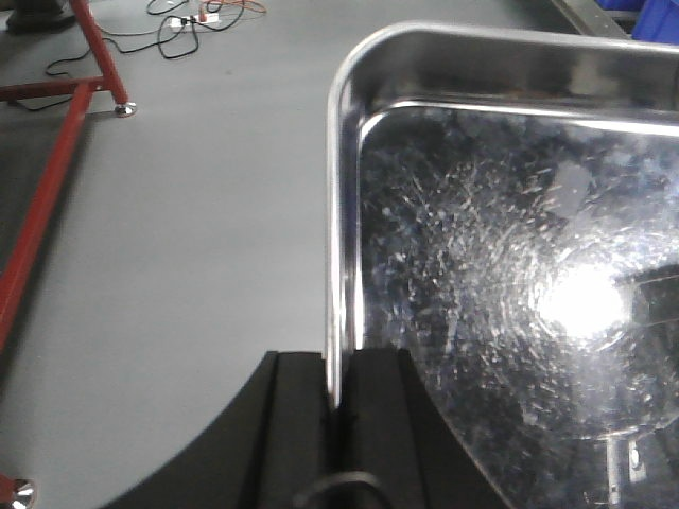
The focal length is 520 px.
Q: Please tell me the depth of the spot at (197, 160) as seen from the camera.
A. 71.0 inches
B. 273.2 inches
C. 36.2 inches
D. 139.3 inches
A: A
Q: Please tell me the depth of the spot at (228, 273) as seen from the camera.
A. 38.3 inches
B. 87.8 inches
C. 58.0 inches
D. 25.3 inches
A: C
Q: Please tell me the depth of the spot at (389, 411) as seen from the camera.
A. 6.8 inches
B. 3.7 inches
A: B
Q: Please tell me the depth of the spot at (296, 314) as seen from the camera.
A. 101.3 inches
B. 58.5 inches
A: B
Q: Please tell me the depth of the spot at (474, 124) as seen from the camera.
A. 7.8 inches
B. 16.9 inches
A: A
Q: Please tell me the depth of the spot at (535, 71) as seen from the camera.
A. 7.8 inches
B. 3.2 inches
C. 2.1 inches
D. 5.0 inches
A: A
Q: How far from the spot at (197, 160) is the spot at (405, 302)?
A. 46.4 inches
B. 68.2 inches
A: B
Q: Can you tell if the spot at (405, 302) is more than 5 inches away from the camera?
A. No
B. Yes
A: B
